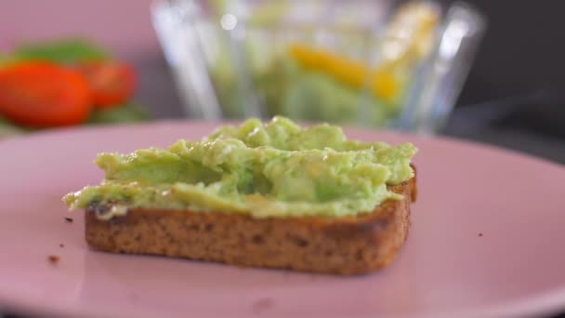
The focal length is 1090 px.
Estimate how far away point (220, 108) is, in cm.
51.7
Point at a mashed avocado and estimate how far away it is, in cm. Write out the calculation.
Pixel: (256, 173)
Edge pixels: (63, 198), (409, 165)
Size in pixels = sqrt((409 - 63)^2 + (198 - 165)^2) = 348 px
Real size ≈ 10.3 cm
Depth = focal length * real size / size in pixels = 1090 * 10.3 / 348 = 32.3 cm
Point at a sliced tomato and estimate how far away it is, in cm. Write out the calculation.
Pixel: (109, 81)
Edge pixels: (78, 63), (131, 95)
Size in pixels = sqrt((131 - 78)^2 + (95 - 63)^2) = 62 px
Real size ≈ 2.9 cm
Depth = focal length * real size / size in pixels = 1090 * 2.9 / 62 = 51.0 cm
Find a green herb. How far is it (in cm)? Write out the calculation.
Pixel: (61, 51)
Edge pixels: (14, 51), (109, 54)
Size in pixels = sqrt((109 - 14)^2 + (54 - 51)^2) = 95 px
Real size ≈ 4.8 cm
Depth = focal length * real size / size in pixels = 1090 * 4.8 / 95 = 55.1 cm
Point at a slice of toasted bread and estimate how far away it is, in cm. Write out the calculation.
Pixel: (261, 238)
Edge pixels: (85, 235), (406, 235)
Size in pixels = 406 - 85 = 321 px
Real size ≈ 9.4 cm
Depth = focal length * real size / size in pixels = 1090 * 9.4 / 321 = 31.9 cm
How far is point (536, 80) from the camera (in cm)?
73.4
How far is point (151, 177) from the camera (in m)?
0.331
